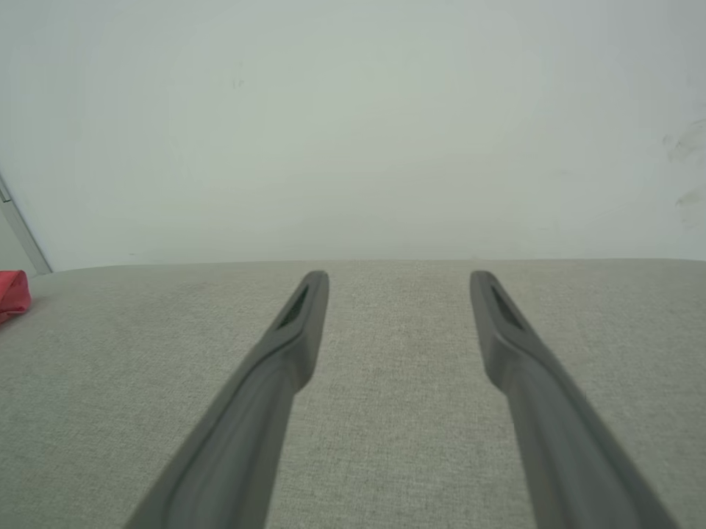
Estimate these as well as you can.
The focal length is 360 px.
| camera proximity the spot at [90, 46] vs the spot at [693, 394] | The spot at [693, 394]. |
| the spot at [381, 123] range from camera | 60 cm. |
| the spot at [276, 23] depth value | 58 cm. |
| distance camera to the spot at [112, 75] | 70 cm. |
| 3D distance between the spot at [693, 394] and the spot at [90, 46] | 99 cm. |
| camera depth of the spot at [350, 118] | 61 cm. |
